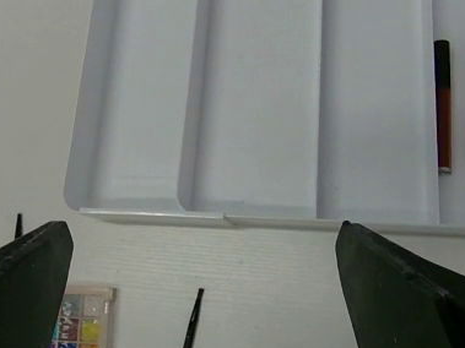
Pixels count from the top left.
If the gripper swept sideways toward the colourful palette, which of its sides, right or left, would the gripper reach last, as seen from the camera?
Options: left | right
left

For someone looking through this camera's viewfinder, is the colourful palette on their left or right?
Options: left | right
left

